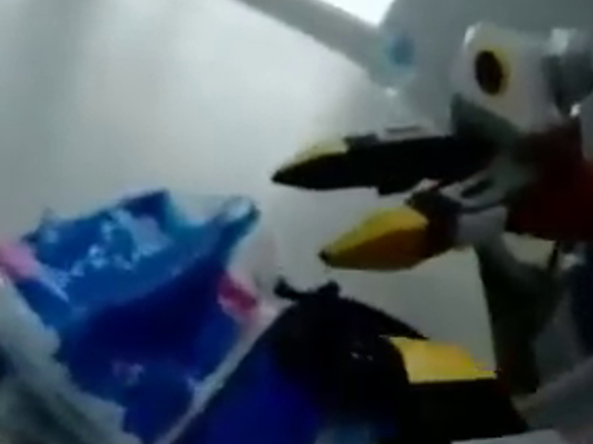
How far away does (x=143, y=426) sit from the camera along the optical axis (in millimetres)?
133

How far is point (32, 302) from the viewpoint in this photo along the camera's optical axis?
124 millimetres

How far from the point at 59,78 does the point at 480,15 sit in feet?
7.287

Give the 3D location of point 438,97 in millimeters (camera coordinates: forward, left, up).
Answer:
(2212, -778, 617)

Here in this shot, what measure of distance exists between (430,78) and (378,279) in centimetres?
208.4

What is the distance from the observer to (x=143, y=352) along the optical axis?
154 millimetres

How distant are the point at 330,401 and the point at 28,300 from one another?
15.2cm

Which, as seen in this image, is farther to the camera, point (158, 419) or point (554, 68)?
point (554, 68)

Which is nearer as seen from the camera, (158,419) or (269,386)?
(158,419)

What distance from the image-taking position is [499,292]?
1.549 m

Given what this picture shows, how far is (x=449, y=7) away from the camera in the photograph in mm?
2025

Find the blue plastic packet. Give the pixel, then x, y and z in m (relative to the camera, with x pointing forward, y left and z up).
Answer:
(133, 325), at (0.145, 0.055, -0.037)

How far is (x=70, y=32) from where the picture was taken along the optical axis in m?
0.492

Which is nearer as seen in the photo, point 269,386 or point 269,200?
point 269,386

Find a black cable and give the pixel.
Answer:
(332, 334)

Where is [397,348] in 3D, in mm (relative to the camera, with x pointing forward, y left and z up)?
(112, -27, -33)

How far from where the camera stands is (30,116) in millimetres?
295

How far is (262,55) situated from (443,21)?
1.570 m

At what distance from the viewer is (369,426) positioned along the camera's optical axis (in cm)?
21.0
